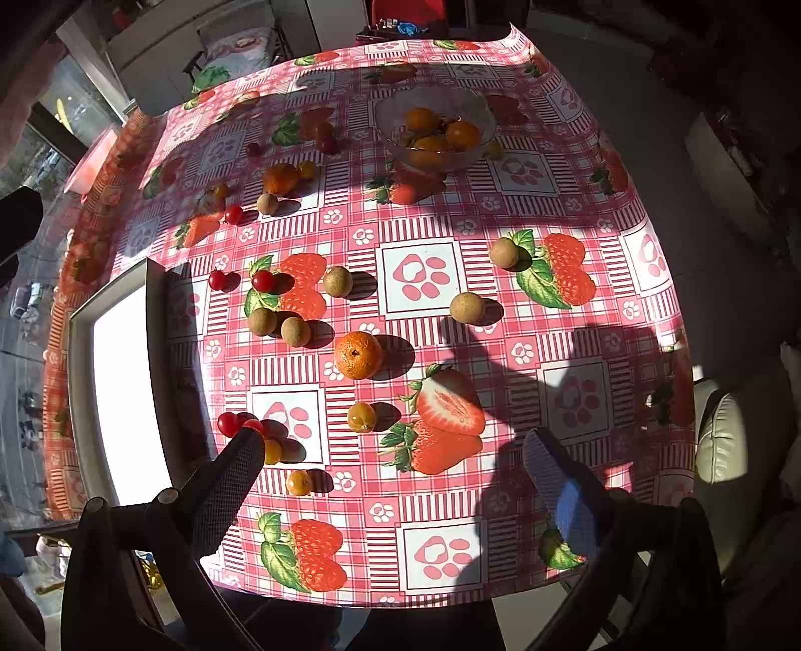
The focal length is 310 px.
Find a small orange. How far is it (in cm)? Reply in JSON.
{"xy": [358, 353], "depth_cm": 22.2}
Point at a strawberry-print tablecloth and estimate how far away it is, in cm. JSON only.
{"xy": [421, 280], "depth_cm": 26.0}
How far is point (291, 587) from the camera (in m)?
0.207
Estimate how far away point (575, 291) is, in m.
0.247
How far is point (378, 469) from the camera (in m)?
0.233
